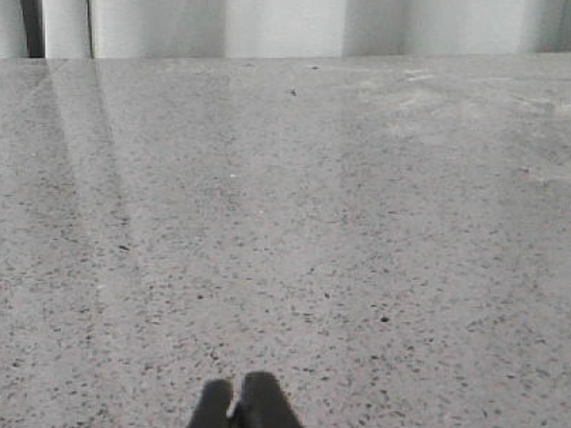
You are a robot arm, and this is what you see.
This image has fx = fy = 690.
Need the closer of the spot at 6,214 and the spot at 403,129 to the camera. -> spot at 6,214
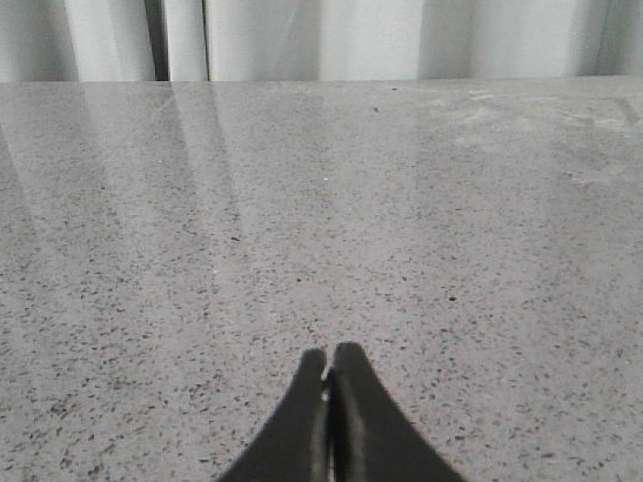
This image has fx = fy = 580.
Need the closer of the spot at 622,316 and the spot at 230,186 to the camera. -> spot at 622,316
